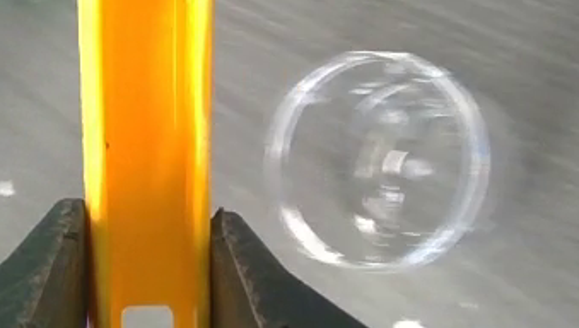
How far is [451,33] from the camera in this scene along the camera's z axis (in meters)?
0.330

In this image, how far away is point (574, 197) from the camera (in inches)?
11.86

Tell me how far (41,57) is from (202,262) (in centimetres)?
37.5

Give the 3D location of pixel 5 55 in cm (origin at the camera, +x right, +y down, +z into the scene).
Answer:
(-19.4, -7.4, 48.0)

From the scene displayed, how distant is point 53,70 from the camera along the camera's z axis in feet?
1.491

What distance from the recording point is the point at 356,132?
1.139 feet

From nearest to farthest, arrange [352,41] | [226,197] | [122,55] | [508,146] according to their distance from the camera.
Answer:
[122,55] < [508,146] < [352,41] < [226,197]

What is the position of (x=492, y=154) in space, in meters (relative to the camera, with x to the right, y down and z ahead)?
(0.080, -0.004, 0.318)

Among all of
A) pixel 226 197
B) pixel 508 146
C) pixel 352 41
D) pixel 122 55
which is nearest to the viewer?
pixel 122 55

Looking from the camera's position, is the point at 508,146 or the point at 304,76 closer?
the point at 508,146

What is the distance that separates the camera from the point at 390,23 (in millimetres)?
344

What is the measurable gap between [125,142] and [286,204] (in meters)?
0.242

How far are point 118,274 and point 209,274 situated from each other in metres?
0.015

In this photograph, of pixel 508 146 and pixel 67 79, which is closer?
pixel 508 146

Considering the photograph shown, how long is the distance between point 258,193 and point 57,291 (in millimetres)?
275

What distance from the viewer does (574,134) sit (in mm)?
303

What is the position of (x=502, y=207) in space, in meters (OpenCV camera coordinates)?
(0.083, 0.017, 0.314)

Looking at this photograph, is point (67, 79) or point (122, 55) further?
point (67, 79)

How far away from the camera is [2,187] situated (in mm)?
469

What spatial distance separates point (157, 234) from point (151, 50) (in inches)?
1.21

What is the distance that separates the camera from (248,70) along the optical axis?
38.0 centimetres

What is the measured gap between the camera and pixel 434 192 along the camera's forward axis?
328mm

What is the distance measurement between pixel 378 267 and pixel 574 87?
0.352ft
